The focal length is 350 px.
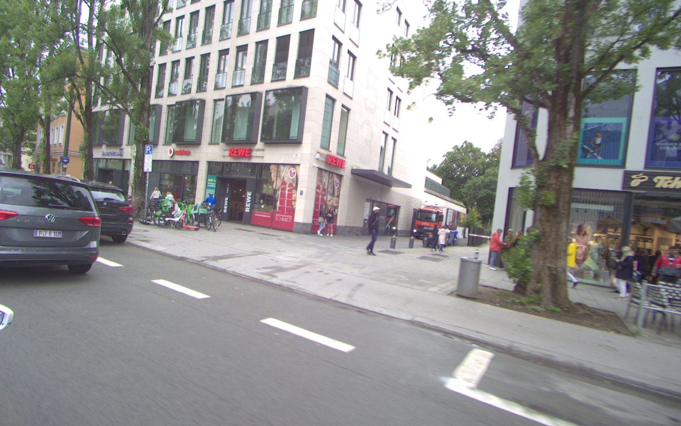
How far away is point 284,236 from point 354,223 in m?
8.81

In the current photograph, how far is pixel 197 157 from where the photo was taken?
84.7ft

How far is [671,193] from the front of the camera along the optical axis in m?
12.1

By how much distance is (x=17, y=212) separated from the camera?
4.67 m

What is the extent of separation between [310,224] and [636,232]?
17.9 metres

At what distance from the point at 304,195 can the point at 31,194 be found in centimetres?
1575

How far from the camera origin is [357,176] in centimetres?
2530

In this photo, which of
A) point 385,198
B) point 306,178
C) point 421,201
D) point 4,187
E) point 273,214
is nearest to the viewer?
point 4,187

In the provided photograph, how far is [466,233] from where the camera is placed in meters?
35.0

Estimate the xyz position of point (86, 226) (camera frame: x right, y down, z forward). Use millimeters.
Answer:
(-3885, 56, 5318)

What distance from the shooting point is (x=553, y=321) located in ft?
21.9

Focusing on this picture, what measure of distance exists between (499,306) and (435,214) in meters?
28.1

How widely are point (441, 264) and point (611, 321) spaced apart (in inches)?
271

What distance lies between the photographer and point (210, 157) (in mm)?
25020

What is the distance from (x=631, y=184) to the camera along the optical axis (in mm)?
12519

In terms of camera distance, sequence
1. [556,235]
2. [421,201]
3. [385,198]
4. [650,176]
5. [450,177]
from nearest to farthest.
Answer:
[556,235]
[650,176]
[385,198]
[421,201]
[450,177]

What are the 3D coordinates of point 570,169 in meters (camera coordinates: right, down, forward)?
(4.99, -1.10, 7.63)

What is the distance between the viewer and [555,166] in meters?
7.74

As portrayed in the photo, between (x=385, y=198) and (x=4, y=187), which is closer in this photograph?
(x=4, y=187)

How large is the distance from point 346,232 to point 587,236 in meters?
14.2

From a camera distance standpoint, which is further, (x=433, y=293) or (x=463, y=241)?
(x=463, y=241)

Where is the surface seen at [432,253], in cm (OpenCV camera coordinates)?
(505, 164, 1955)

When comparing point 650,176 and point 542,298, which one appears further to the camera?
point 650,176
